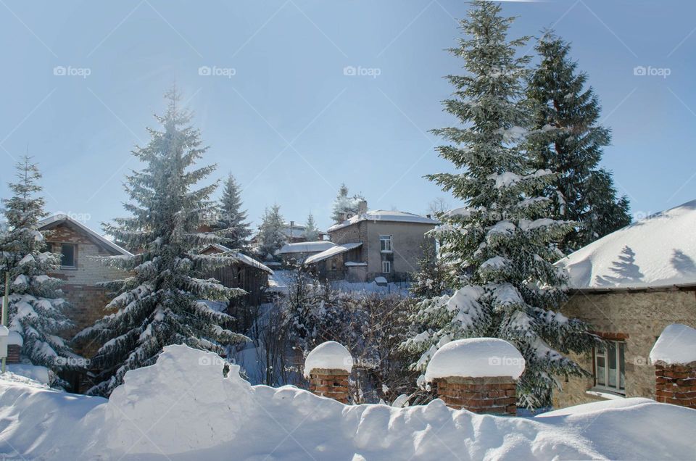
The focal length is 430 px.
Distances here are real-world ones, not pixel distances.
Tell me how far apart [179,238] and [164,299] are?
1.91m

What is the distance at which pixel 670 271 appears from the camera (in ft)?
25.7

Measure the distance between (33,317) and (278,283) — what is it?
1721 cm

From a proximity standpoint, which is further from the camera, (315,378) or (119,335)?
(119,335)

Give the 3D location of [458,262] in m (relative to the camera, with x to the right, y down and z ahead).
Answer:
(2.77, 0.81, 10.77)

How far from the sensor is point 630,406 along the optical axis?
4.01m

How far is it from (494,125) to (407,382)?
10018 mm

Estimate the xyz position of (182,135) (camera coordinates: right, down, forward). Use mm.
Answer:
(-5466, -3122, 14211)

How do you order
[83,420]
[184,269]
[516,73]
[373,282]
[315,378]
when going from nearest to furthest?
[83,420], [315,378], [516,73], [184,269], [373,282]

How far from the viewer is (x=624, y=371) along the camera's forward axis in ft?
28.9

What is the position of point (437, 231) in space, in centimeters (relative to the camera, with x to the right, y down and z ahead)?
(209, 3, 1005)

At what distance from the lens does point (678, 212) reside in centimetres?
987

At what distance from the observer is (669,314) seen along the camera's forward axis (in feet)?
25.9

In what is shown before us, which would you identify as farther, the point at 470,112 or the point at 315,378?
the point at 470,112

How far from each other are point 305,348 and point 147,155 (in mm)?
10788

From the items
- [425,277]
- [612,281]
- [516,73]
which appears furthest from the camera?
[425,277]

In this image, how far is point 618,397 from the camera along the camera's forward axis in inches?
343

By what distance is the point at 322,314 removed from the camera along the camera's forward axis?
68.9 ft

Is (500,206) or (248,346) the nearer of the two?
(500,206)

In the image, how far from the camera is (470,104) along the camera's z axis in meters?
10.6

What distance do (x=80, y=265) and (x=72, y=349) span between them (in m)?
3.67

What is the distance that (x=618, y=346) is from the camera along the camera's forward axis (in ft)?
29.8

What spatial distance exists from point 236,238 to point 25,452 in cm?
3206
